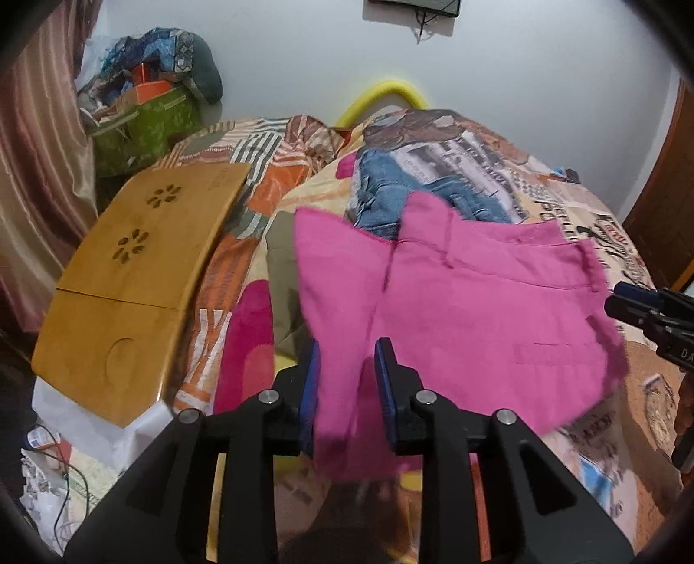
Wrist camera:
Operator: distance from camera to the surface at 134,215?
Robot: 376 mm.
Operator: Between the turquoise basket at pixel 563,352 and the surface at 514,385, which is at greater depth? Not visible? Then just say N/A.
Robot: N/A
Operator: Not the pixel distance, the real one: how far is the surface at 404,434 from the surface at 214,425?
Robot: 57 mm.
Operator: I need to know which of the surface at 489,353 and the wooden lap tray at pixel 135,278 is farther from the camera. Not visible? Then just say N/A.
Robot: The wooden lap tray at pixel 135,278.
